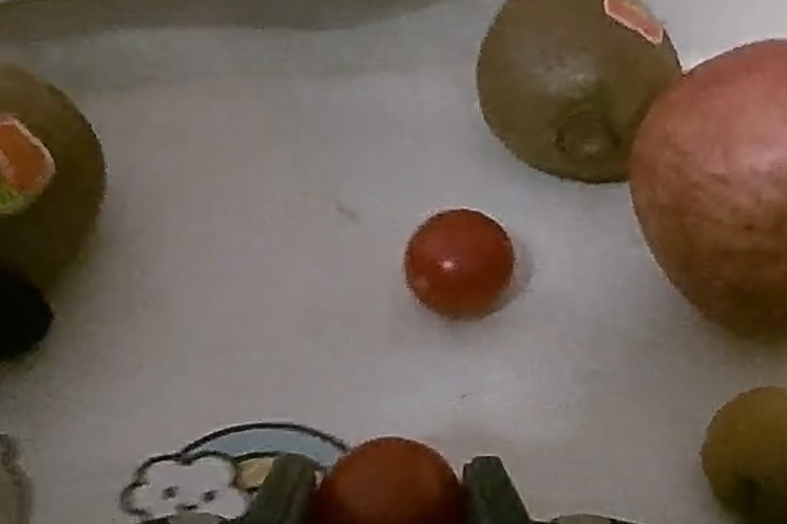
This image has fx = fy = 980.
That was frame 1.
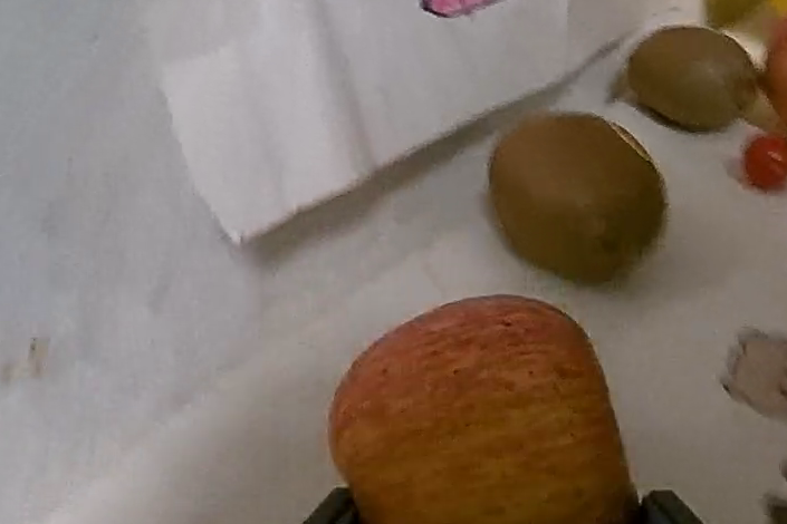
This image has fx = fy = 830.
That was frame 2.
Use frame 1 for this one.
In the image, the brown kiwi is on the right.
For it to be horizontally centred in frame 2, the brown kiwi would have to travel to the left.
